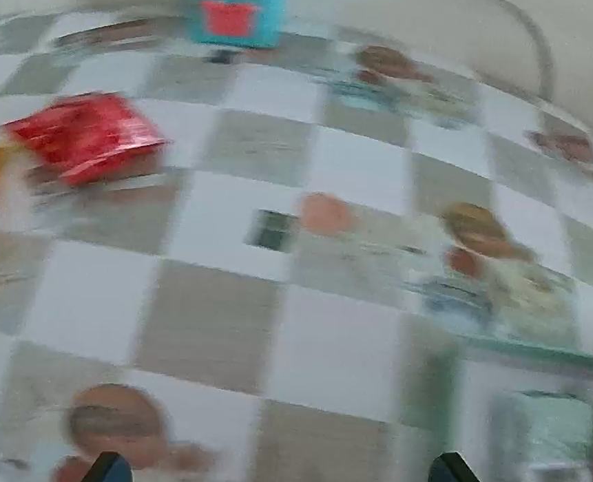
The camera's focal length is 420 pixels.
### Estimate the extra distance from the camera to pixel 473,230 compared with the red snack pack at pixel 87,136.
a: 23 mm
b: 47 mm
c: 33 mm
d: 68 mm
b: 47 mm

### I'm trying to tell which is farther from the camera, the teal box at pixel 235,2 or the tray at pixel 521,346.
a: the tray
b: the teal box
b: the teal box

### What's the distance from my viewpoint to pixel 313,221?
a: 163 mm
b: 238 mm
c: 349 mm
b: 238 mm

### Compared with pixel 478,233, is pixel 310,82 closer to the camera?
a: Yes
b: No
b: No

### If you measured straight from the tray at pixel 521,346 to the red snack pack at pixel 87,136 with a ruler, what would you get?
a: 72 mm
b: 253 mm
c: 135 mm
b: 253 mm

### depth from camera for pixel 583,384
a: 94 mm
b: 139 mm
c: 205 mm
d: 302 mm
c: 205 mm

### Find the depth of pixel 156,309.
a: 46 mm
b: 75 mm
c: 198 mm
d: 122 mm
c: 198 mm

